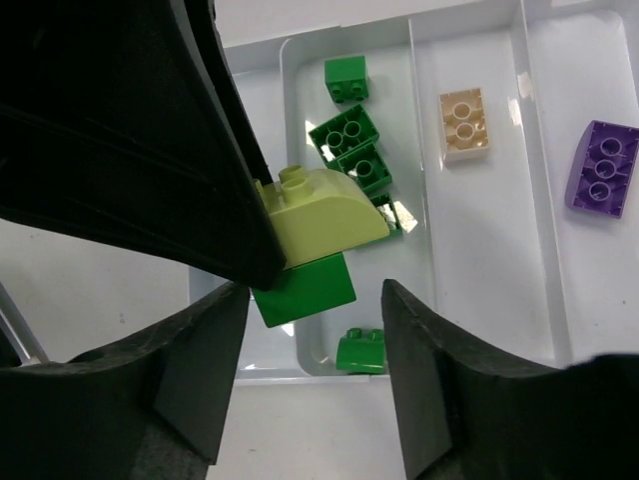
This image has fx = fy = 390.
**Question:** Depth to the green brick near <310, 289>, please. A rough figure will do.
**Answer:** Roughly 0.13 m

